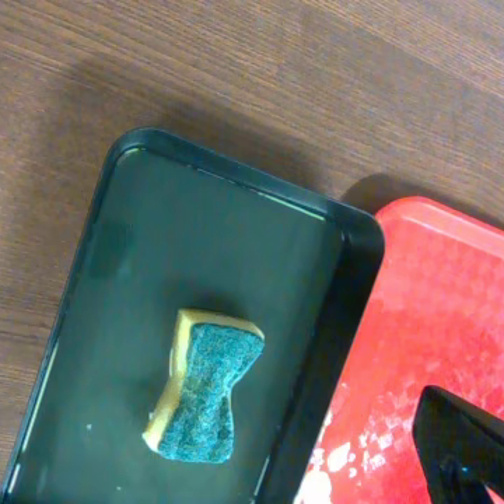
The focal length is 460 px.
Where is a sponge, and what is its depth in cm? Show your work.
Position in the image: (219, 342)
Edge pixels: (182, 460), (225, 316)
Size in pixels = √((225 − 182)² + (460 − 316)²) = 150 px
Actual size ≈ 9.5 cm
Depth = focal length × actual size ÷ size in pixels = 460 × 9.5 ÷ 150 = 29.1 cm
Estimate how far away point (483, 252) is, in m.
0.371
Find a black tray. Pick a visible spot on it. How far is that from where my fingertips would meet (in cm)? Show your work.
Where the fingertips would meet: pixel (189, 413), depth ≈ 9.5 cm
Black tray: pixel (210, 237), depth ≈ 30.4 cm
Ahead = object depth − fingertip depth = 30.4 − 9.5 = 20.9 cm
Right of the fingertips ≈ 1.2 cm
Down from the fingertips ≈ -4.4 cm
Total distance = √(ahead² + right² + down²) = √(20.9² + 1.2² + (-4.4)²) = 21.4 cm
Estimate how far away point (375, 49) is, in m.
0.326
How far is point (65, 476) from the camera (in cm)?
29.7
